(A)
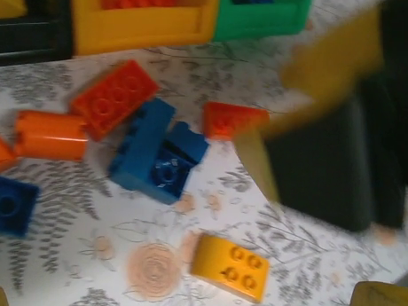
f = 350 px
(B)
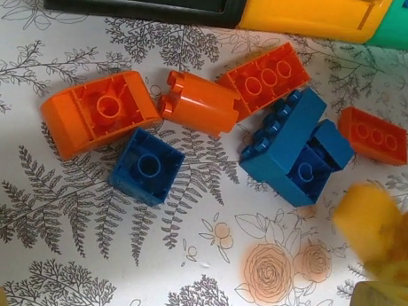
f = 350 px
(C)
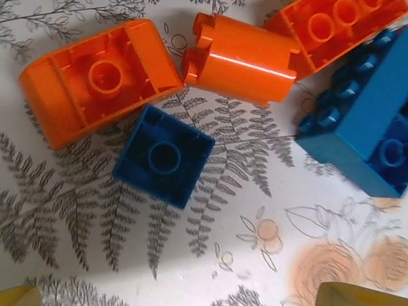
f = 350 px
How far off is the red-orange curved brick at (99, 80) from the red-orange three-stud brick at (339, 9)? 0.115 m
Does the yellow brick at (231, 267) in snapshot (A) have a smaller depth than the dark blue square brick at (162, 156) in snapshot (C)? no
